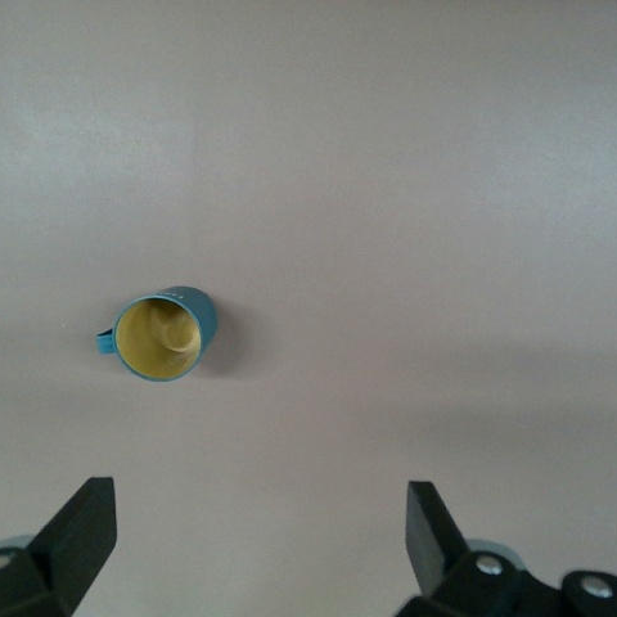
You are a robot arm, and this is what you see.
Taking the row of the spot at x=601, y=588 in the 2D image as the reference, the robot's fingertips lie above it.
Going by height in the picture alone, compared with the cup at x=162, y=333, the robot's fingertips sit lower.
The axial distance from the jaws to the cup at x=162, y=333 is 38 centimeters.
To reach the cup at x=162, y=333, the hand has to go left.
